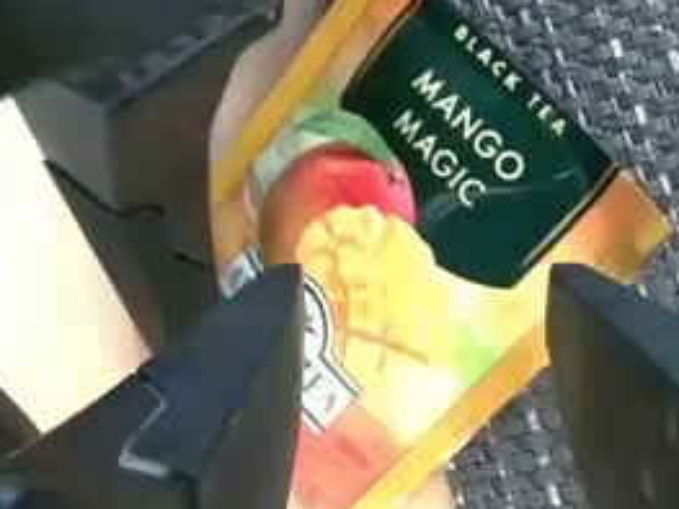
- closer: pixel (24,166) or pixel (458,391): Pixel (458,391).
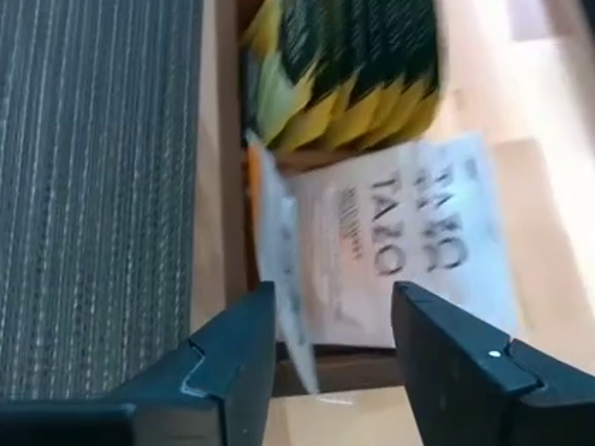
- closer: pixel (258,397) or pixel (19,223): Pixel (258,397).
